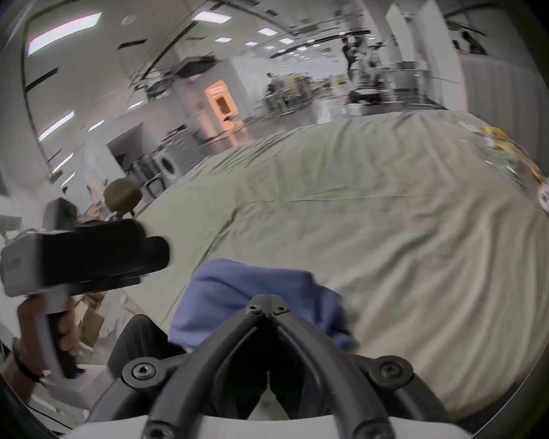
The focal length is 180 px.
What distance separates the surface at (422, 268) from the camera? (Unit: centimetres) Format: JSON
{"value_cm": 19}
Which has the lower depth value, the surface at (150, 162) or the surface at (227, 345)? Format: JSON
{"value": "surface at (227, 345)"}
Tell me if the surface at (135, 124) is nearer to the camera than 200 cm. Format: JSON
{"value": false}
